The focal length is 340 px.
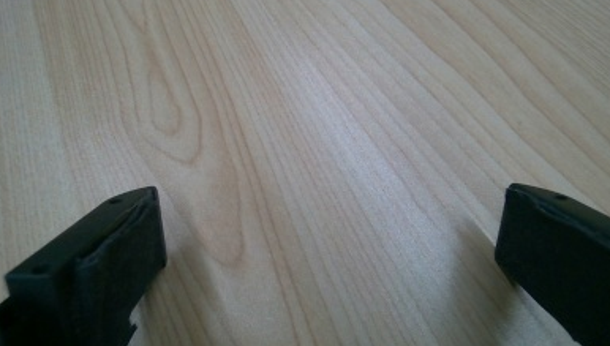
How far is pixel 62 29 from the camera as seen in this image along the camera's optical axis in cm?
13.5

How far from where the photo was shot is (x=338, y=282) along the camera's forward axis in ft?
0.305

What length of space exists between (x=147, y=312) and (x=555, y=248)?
3.76 inches

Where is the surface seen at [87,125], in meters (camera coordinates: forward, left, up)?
(0.114, 0.074, 0.016)

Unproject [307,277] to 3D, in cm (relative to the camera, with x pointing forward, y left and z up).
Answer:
(9.3, -0.1, -2.8)

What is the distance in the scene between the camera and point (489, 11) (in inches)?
5.62

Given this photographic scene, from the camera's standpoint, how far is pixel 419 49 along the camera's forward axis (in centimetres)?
13.2

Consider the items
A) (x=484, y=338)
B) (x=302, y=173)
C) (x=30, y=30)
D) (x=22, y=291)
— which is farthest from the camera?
(x=30, y=30)

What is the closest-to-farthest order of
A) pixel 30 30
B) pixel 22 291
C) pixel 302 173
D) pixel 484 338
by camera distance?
pixel 22 291, pixel 484 338, pixel 302 173, pixel 30 30

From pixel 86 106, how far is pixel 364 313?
113 mm

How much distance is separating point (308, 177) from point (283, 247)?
0.023 metres

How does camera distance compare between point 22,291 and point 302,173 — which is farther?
point 302,173

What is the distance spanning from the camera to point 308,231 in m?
0.099

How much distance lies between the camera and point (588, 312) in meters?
0.064

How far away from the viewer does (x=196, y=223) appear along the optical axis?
0.099 metres

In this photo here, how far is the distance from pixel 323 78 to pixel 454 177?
0.056 m

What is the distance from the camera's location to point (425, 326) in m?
0.088

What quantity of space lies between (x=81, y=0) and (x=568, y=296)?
19.2 centimetres

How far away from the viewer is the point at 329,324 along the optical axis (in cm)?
8.8

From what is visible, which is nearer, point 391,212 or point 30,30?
point 391,212

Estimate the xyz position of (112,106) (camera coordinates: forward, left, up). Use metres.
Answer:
(0.118, 0.067, 0.023)

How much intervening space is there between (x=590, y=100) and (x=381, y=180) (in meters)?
0.084

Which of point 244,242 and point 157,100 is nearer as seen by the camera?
point 244,242
